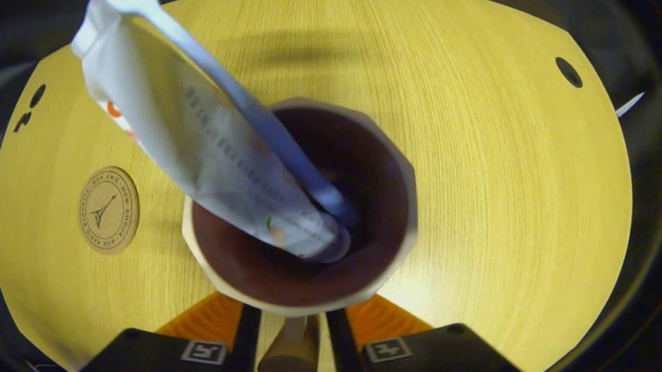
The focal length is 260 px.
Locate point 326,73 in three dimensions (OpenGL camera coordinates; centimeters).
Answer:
(-0.1, 10.5, -19.5)

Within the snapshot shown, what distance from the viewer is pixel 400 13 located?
211 millimetres

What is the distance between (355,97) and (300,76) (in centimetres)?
5.0

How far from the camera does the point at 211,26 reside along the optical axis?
0.670 ft

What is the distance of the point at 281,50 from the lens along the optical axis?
7.82 inches

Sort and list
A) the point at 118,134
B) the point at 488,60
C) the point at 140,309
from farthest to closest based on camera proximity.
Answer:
the point at 488,60 → the point at 118,134 → the point at 140,309

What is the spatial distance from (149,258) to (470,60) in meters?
0.357

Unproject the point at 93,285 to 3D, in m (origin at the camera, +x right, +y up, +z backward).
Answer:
(-0.223, -0.123, -0.153)

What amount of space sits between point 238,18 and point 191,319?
299mm

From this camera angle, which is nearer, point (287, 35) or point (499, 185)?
point (499, 185)

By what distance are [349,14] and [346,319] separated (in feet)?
0.933

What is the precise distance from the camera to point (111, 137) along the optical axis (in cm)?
18.0

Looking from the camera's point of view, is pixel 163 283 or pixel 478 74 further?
pixel 478 74

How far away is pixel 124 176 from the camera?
174 mm

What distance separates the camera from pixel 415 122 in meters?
0.188

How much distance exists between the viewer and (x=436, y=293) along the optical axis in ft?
0.544

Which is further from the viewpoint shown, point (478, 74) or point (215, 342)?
point (478, 74)

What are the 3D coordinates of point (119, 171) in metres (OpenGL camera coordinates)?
(-0.188, 0.010, -0.174)

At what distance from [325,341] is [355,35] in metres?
0.289

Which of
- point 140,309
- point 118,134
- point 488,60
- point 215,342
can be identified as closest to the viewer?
point 215,342

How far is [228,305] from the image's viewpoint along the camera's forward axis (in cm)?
10.4

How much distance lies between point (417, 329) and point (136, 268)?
0.209 meters

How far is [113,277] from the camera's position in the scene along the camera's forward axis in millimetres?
157
